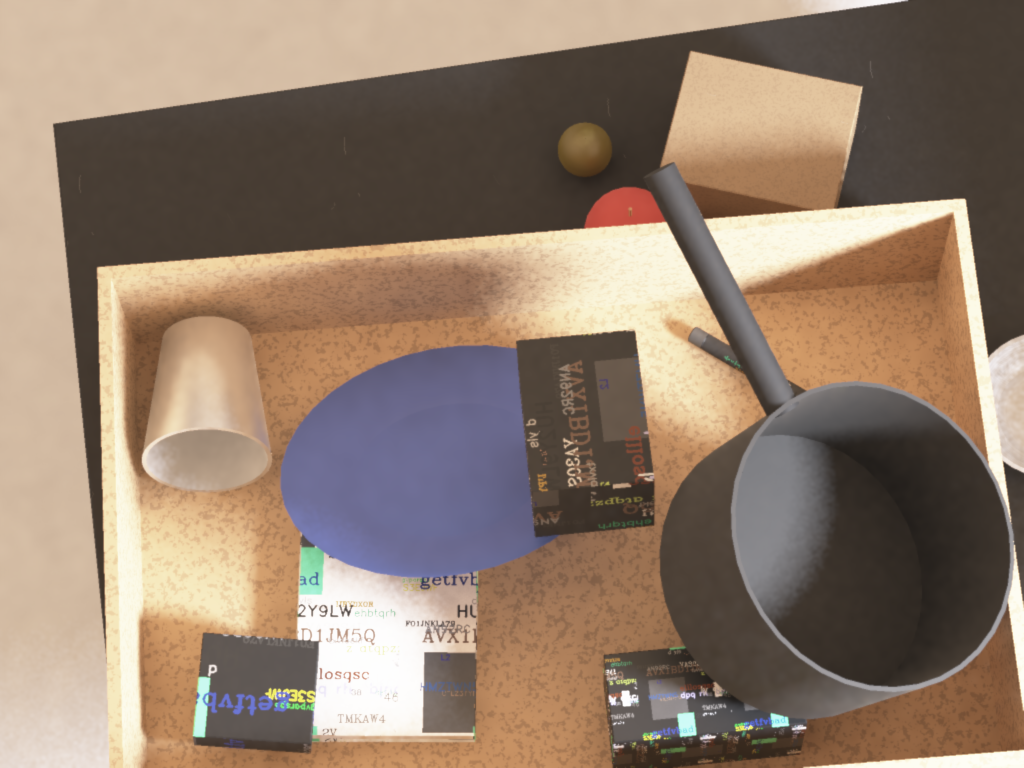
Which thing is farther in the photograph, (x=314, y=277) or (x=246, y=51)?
(x=246, y=51)

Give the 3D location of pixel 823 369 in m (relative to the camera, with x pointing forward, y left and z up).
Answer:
(2.178, -0.223, 0.010)

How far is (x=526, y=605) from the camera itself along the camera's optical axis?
83.44 inches

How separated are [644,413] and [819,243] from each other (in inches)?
8.34

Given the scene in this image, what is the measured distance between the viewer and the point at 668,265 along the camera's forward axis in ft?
7.029

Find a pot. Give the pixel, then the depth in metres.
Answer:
[827,528], 2.025 metres

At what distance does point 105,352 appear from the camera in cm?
207.3

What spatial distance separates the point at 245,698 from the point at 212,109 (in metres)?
0.476

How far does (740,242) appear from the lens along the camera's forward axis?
2.115 m

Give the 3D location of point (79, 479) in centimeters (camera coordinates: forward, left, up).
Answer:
(312.8, 44.5, -9.8)

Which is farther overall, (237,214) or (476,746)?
(237,214)

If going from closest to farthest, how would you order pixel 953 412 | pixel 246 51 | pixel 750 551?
pixel 750 551, pixel 953 412, pixel 246 51

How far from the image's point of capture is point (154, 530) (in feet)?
7.049

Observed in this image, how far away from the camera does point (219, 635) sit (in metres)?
2.065

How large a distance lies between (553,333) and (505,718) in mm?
289

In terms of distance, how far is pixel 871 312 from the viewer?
2.194 metres

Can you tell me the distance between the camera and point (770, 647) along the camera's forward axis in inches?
74.00

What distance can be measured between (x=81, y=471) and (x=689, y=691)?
4.132 feet
